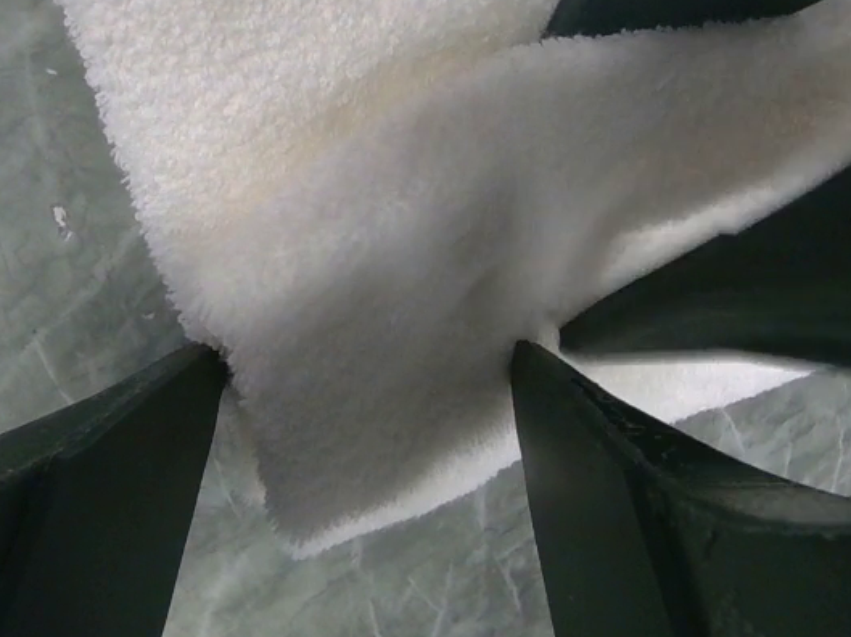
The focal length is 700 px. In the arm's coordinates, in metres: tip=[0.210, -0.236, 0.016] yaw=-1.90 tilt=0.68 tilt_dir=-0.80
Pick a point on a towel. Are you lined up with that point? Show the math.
Towel: pixel (412, 176)
Spot straight below the gripper: (360, 354)
Gap right in the image ≈ 0.004 m
Gap up in the image ≈ 0.040 m
Image right, in the arm's axes = (cos(yaw), sin(yaw)) = (cos(-1.90), sin(-1.90)) = (-0.323, -0.946)
Image up, in the arm's axes = (-sin(yaw), cos(yaw)) = (0.946, -0.323)
Move = gap right × image right + gap up × image up = 0.004 × (-0.323, -0.946) + 0.040 × (0.946, -0.323) = (0.037, -0.017) m
New position = tip + move = (0.210, -0.236) + (0.037, -0.017) = (0.247, -0.253) m
Length of the move = √(0.037² + (-0.017)²) = 0.041 m
Lined up (within 0.02 m)? 0.041 ≥ 0.02, so no
